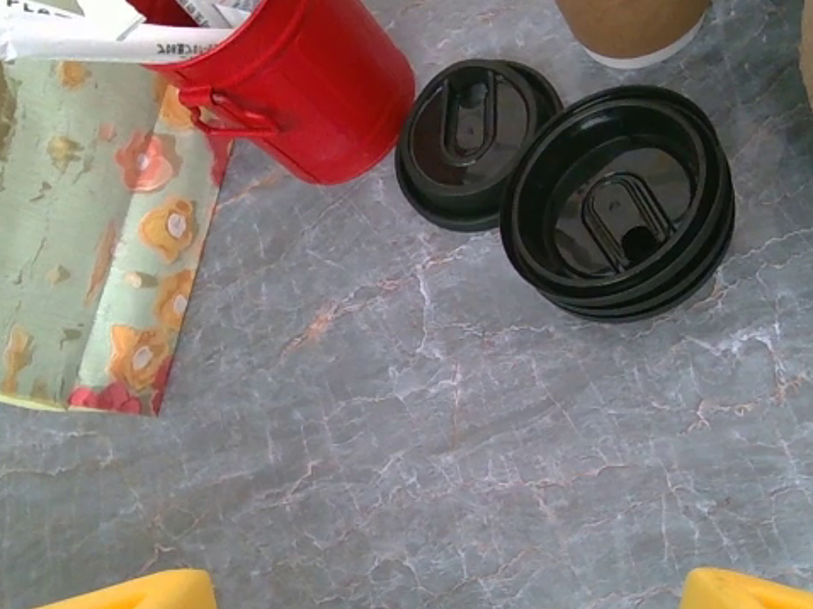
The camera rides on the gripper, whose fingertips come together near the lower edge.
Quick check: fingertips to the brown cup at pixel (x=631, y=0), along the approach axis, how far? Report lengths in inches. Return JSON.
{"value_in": 9}

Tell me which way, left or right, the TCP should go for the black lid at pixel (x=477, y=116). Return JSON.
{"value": "right"}

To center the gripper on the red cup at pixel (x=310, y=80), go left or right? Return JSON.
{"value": "left"}

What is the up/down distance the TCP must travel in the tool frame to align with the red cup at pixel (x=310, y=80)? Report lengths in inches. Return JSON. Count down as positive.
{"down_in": -2}

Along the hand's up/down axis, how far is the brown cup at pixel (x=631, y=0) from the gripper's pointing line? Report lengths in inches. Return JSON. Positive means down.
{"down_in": -3}

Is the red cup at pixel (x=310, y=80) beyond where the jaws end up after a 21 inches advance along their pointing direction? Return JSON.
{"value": false}

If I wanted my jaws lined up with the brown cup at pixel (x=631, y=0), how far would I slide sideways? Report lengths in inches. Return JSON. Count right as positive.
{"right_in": 3}

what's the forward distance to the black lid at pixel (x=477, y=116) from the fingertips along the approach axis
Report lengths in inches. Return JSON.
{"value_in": 11}

